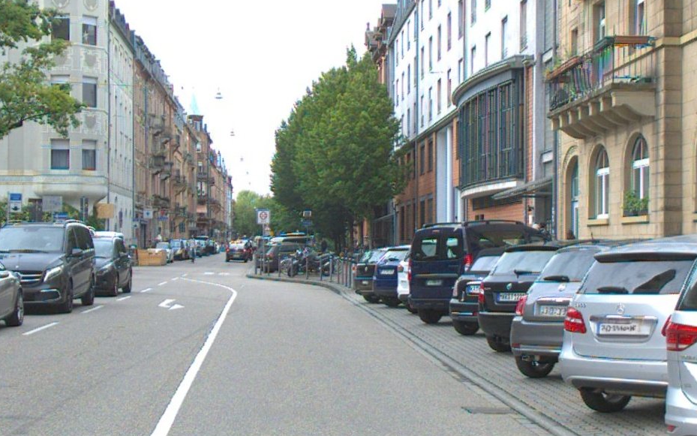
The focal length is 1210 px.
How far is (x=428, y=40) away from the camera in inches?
2759

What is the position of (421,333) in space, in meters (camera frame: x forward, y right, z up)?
(20.90, 1.25, -1.90)

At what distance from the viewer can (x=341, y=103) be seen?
223 ft

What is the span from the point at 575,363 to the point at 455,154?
49339mm

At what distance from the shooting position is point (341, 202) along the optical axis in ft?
253

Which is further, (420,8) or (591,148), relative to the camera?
(420,8)

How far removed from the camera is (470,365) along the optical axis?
1585 centimetres

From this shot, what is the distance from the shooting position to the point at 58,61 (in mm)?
72313

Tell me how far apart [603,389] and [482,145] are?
121ft

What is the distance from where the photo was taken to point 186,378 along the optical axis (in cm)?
1380

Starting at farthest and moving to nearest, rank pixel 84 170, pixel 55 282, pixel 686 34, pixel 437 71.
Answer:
pixel 84 170
pixel 437 71
pixel 686 34
pixel 55 282

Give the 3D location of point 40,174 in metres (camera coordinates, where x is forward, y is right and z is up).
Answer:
(72.15, -18.41, 2.50)

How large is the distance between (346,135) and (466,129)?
56.6 feet

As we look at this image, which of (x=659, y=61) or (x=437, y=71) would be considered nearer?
(x=659, y=61)

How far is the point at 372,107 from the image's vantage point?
2691 inches

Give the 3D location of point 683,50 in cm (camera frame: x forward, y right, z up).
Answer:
(2699, 739, 351)

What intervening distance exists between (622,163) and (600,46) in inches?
137

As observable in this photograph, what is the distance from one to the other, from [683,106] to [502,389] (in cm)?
1533

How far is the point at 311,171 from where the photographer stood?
7585cm

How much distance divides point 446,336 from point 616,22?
1362 centimetres

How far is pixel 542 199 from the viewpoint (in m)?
42.0

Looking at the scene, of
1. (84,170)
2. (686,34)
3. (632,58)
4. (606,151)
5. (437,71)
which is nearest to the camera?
(686,34)

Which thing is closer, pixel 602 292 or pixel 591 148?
pixel 602 292
